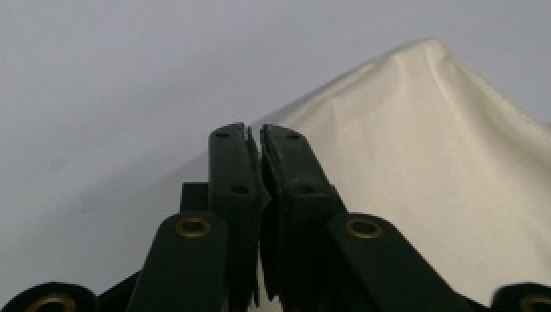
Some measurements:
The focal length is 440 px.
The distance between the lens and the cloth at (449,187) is 18.3 cm.
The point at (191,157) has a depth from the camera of 16.8 cm.
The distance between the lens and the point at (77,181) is 15.6 cm.
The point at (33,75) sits 16.8 cm from the camera.
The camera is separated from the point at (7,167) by 15.2 cm.
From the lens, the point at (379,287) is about 6.3 cm away.
